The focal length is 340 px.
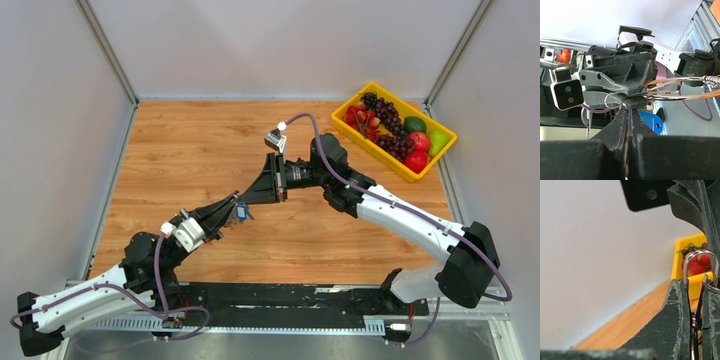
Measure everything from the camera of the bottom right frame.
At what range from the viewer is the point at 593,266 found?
0.817m

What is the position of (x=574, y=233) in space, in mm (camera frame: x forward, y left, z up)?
(783, 117, 81)

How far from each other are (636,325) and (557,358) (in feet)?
2.419

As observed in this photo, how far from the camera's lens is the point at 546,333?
0.784 m

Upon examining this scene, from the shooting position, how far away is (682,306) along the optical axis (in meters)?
0.109

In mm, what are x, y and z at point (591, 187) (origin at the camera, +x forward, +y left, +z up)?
(784, 84, 186)

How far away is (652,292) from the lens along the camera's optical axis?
87.1cm

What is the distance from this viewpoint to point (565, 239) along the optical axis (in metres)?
0.774

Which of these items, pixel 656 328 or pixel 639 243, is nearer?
pixel 656 328

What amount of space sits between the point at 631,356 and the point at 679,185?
0.195 metres

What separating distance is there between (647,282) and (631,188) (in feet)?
2.156

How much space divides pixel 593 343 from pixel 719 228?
0.655 metres

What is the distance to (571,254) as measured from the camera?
787 millimetres

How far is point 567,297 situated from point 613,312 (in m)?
0.125

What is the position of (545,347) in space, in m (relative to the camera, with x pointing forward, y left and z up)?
(0.788, 0.175, -0.165)

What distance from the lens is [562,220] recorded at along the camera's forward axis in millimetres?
763

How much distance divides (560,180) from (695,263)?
13.50 inches

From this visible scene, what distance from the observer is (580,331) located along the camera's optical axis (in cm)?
82.4

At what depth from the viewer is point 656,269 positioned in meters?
0.914
